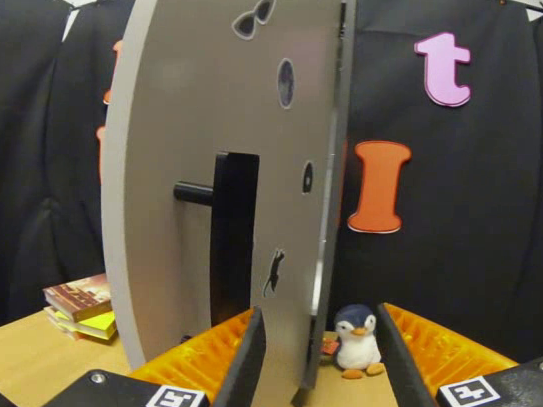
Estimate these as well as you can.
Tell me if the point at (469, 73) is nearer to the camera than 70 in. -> Yes
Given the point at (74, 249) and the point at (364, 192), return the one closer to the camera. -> point at (364, 192)
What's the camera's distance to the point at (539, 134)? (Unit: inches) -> 28.0
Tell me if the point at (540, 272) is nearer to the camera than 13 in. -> No
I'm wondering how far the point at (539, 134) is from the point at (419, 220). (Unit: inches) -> 19.3
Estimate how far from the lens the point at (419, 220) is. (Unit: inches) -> 33.0
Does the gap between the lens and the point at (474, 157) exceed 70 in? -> No
